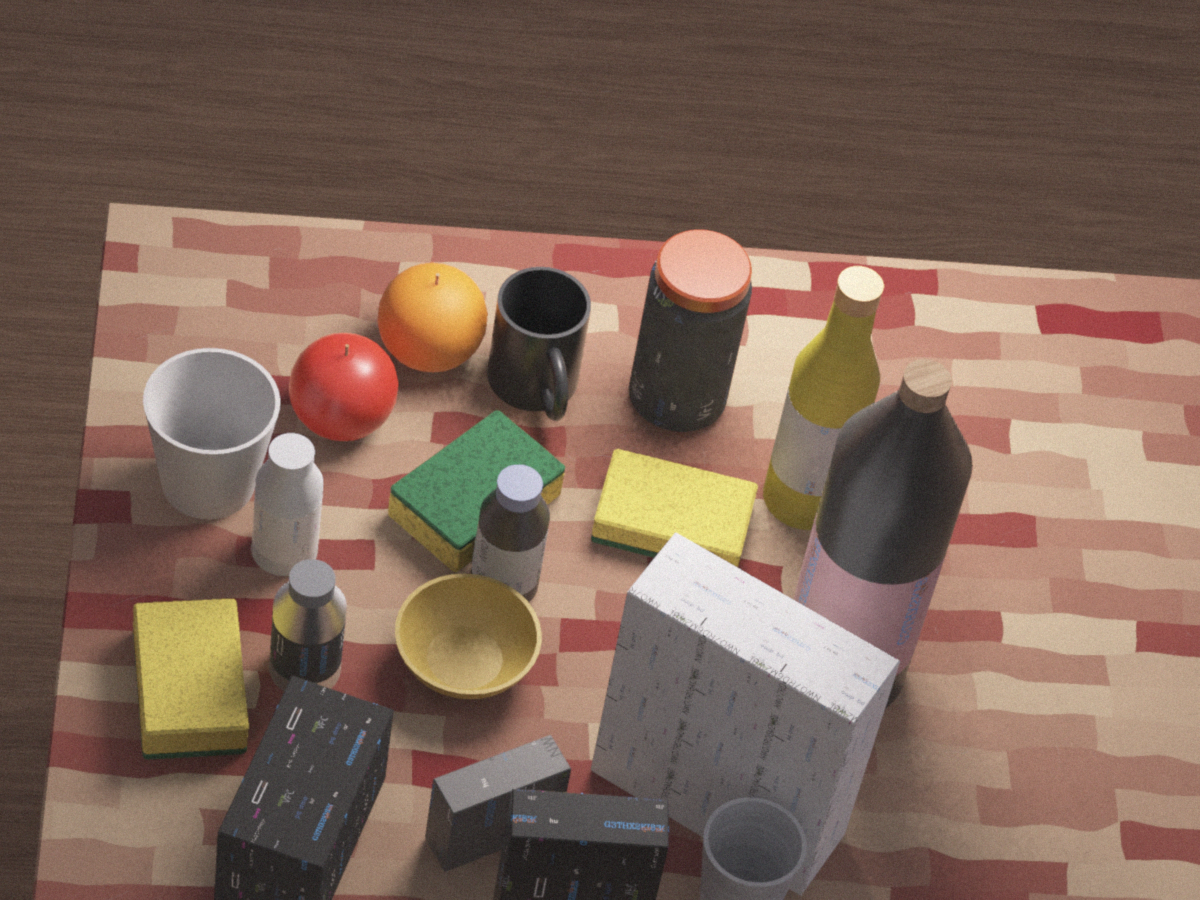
Estimate depth: the sponge near 463,485. In metres, please. Use a full sentence.
As far as I can tell, the sponge near 463,485 is 2.37 meters from the camera.
Which is farther out, point 966,411 or point 658,615? Use a full sentence.
Of point 966,411 and point 658,615, the one with the larger depth is point 966,411.
Estimate how far from the lens point 258,665 is. In metres, please. Use a full sentence.
From the lens, point 258,665 is about 2.30 meters away.
depth from camera for the bottle near 824,399
In metres, please. Use a full sentence.
The z-distance from the camera to the bottle near 824,399 is 2.31 meters.
